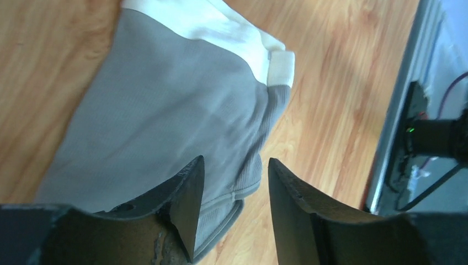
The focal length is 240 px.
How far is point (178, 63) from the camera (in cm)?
16.2
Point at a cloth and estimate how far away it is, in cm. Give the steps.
Location: (186, 99)
Endpoints: (91, 84), (260, 161)
Size in pixels = √((260 − 91)² + (161 − 84)²) = 186 px
True size ≈ 13.4 cm
Depth = focal length × true size / size in pixels = 240 × 13.4 / 186 = 17.3 cm
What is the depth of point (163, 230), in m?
0.067
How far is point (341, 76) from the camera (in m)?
0.304
